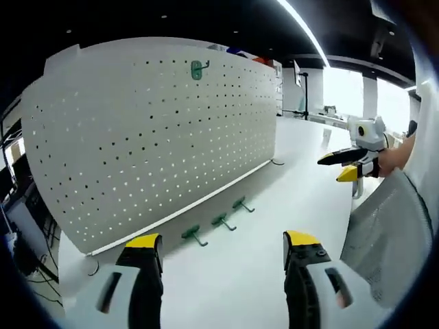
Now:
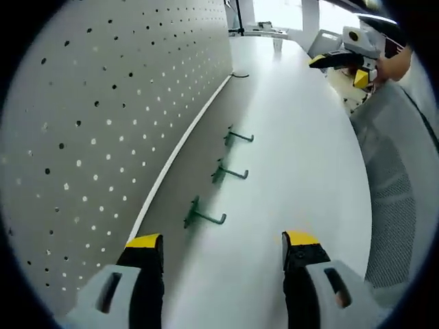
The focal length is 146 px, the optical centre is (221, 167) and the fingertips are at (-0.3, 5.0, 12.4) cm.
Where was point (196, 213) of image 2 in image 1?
[193, 235]
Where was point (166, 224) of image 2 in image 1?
[166, 233]
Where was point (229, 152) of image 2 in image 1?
[232, 213]
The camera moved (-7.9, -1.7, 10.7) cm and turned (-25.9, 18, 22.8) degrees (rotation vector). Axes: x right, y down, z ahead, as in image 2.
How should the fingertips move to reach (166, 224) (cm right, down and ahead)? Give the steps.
Match in image 1: (166, 233)
Lens distortion: too large to triangulate
Estimated depth ≈ 17.6 cm
Right of the camera ≈ -7.5 cm
Down from the camera ≈ 7.7 cm
Offset = (right, down, depth) - fingertips = (-7.5, 7.7, 17.6) - (-0.3, 5.0, 12.4) = (-7.2, 2.7, 5.2) cm
Is that point where the fingertips would close? no
